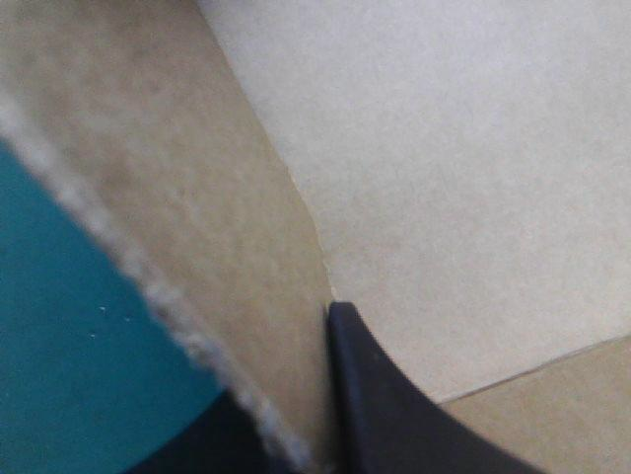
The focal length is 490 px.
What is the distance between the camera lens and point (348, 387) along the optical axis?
0.265ft

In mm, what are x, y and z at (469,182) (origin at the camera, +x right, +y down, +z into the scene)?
(57, -11, 177)

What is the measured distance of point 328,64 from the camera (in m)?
0.163

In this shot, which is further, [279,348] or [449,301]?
[449,301]

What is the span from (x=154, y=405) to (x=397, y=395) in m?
0.159

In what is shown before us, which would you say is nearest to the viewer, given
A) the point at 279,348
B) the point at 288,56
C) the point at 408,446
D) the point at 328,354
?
the point at 408,446

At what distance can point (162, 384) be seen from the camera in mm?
202

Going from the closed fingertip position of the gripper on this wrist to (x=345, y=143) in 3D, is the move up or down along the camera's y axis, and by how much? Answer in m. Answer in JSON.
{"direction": "up", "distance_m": 0.056}

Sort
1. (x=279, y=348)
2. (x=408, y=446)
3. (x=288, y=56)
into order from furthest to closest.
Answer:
(x=288, y=56), (x=279, y=348), (x=408, y=446)

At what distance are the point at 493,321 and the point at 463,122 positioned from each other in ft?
0.263

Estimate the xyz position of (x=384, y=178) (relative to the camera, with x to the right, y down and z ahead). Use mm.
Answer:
(26, -12, 176)

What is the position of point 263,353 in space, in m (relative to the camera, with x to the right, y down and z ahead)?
(-0.008, 0.023, 0.079)

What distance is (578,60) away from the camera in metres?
0.166

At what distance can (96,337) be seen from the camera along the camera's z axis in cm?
19.6

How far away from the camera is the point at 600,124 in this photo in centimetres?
17.2

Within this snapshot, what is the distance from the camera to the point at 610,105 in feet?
0.559

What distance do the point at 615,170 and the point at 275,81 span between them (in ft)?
0.412

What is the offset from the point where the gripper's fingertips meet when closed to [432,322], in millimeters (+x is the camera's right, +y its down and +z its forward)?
(46, 12, 73)

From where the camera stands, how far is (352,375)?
8.4 centimetres

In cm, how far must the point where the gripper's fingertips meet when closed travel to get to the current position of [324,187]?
6.9

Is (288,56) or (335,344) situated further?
(288,56)

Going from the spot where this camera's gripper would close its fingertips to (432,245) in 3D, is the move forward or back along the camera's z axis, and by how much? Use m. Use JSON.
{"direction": "forward", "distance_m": 0.064}

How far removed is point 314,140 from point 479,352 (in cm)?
10.8

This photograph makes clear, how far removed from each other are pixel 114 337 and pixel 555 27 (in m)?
0.196

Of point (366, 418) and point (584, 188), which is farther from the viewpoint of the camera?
point (584, 188)

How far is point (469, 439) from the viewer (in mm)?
65

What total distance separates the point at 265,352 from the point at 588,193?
15.1cm
